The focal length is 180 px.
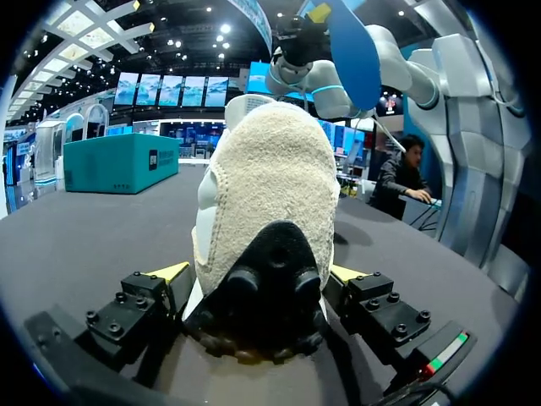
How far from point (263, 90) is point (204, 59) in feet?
16.688

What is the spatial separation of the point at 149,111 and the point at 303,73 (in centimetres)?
699.1

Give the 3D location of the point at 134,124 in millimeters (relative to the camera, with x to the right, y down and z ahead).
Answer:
(-4805, -2871, 4864)

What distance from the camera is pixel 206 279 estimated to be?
5.9 centimetres

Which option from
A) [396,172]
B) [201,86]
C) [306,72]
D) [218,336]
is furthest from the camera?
[201,86]

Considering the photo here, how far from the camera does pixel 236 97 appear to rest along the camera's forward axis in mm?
174

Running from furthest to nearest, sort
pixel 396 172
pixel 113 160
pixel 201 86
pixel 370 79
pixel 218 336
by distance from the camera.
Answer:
pixel 201 86 → pixel 396 172 → pixel 113 160 → pixel 370 79 → pixel 218 336

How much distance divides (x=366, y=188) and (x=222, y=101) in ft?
19.156

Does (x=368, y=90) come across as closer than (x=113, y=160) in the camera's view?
Yes

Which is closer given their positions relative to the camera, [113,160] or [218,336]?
[218,336]

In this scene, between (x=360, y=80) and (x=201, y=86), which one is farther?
(x=201, y=86)

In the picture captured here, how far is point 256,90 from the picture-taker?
6.886 ft

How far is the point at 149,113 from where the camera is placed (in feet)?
16.258

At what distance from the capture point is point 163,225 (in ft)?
0.701

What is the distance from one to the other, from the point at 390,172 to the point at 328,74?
45.73 inches

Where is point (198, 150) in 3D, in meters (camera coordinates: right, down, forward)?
(-2.345, -1.842, 5.827)

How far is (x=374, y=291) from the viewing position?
0.062m

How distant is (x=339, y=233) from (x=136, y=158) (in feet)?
1.394

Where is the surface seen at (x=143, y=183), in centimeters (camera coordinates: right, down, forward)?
(-29.5, -4.7, 36.1)

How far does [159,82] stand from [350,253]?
750.6 cm

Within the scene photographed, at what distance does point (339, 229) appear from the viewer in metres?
0.261

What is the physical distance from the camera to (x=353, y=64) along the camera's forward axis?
16.8 cm

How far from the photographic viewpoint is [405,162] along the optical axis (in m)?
1.130
